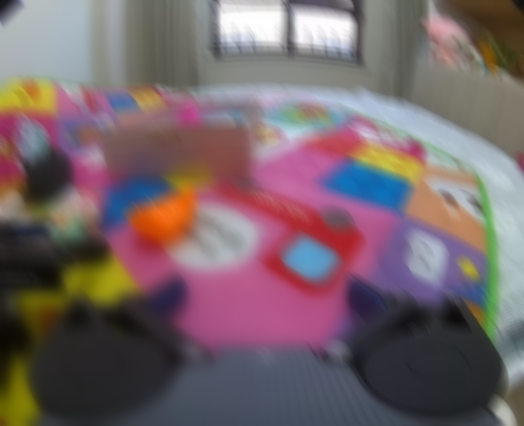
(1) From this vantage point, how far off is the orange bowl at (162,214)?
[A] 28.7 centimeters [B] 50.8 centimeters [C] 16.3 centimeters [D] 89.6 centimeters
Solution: [C]
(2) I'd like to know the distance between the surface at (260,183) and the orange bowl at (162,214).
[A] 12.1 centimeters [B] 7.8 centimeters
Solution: [A]
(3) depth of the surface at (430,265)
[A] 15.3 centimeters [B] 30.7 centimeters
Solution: [A]
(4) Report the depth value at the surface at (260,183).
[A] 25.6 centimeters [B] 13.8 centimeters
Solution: [A]
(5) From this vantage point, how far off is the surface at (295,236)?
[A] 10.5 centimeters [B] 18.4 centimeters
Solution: [B]
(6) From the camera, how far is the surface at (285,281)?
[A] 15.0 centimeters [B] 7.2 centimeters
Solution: [A]
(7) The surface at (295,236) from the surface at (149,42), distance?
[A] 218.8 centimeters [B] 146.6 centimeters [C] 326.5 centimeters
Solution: [A]
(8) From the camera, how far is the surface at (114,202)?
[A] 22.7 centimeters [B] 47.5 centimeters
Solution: [A]
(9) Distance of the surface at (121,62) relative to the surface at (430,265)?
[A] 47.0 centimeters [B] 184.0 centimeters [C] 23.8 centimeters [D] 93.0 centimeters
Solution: [B]
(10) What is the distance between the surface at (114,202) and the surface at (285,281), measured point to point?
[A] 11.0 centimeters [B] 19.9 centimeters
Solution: [B]
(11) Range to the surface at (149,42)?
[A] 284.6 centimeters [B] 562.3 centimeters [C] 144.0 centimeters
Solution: [C]
